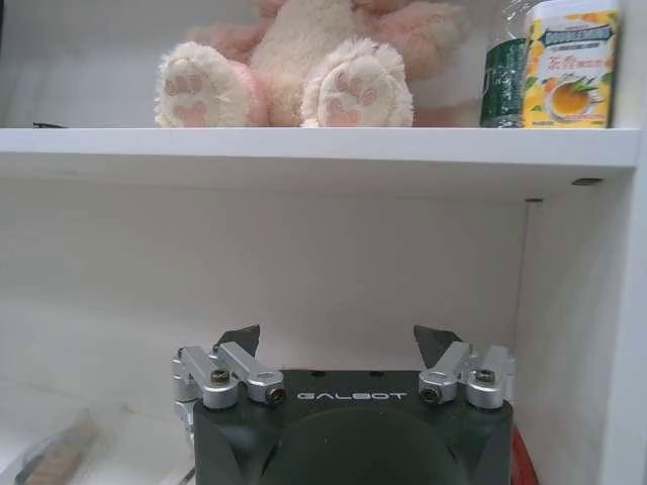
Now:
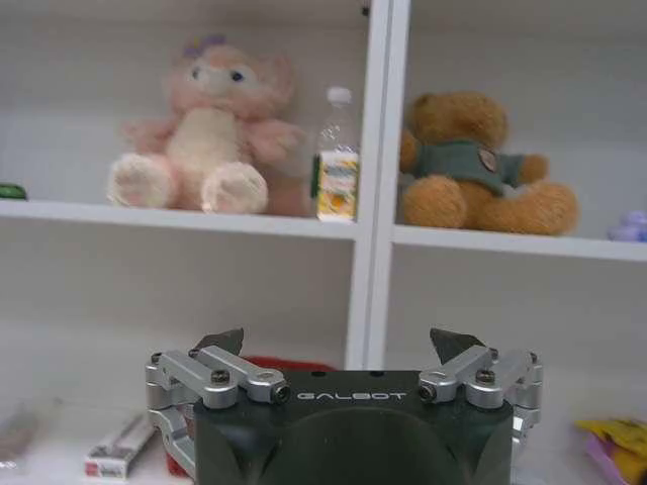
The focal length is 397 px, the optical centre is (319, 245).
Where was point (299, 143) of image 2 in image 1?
[461, 39]
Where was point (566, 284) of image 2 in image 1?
out of view
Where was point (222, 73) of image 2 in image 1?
out of view
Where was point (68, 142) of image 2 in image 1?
[140, 90]
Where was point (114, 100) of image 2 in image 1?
[192, 29]
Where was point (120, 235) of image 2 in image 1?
[197, 204]
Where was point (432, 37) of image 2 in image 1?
out of view
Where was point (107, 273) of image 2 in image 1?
[181, 253]
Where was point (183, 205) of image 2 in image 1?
hidden
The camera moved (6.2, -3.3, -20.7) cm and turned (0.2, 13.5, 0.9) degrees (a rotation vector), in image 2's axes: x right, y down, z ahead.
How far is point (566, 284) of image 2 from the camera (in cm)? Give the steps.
Same point in image 1: out of view, so can't triangulate
Depth: about 63.6 cm
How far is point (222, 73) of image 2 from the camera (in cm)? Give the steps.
Same point in image 1: out of view, so can't triangulate
Depth: about 53.9 cm
